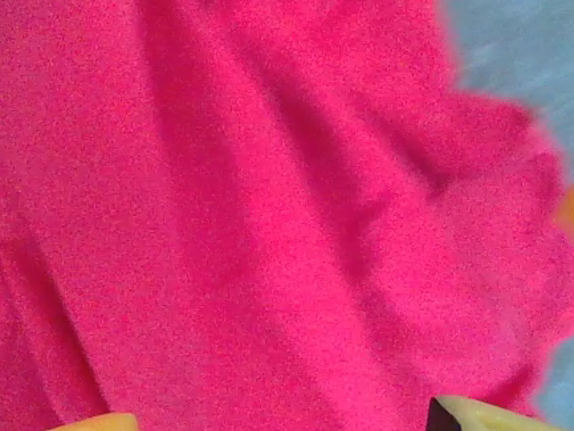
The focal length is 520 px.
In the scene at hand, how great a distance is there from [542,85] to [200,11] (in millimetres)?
243

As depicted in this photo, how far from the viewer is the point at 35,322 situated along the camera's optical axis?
0.140 meters

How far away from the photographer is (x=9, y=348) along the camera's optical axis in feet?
0.467

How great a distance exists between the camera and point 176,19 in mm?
162

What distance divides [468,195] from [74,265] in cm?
20.7

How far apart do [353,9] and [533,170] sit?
161mm

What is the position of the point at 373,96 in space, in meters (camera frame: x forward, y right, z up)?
(0.223, 0.036, 0.050)

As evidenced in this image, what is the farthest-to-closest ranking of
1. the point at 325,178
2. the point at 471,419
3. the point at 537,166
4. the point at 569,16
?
the point at 569,16 → the point at 537,166 → the point at 325,178 → the point at 471,419

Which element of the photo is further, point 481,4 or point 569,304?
point 569,304

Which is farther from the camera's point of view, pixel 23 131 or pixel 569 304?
pixel 569 304

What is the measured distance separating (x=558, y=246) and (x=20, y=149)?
314mm

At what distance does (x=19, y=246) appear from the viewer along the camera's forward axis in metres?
0.138

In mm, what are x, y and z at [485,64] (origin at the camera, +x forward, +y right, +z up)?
(287, 108, 82)

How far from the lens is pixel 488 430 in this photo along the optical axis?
76mm

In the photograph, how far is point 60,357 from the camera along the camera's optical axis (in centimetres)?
14.4

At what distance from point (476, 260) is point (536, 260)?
6.8cm

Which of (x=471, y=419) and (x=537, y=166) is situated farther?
(x=537, y=166)

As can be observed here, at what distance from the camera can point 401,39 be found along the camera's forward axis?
233 mm

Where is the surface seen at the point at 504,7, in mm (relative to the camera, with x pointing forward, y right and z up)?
(296, 121, 116)

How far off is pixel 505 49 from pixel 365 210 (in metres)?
0.156

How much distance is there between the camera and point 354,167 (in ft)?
0.678

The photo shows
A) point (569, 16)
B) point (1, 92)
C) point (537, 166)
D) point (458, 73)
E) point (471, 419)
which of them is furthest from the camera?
point (569, 16)

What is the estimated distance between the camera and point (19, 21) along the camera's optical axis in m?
0.134
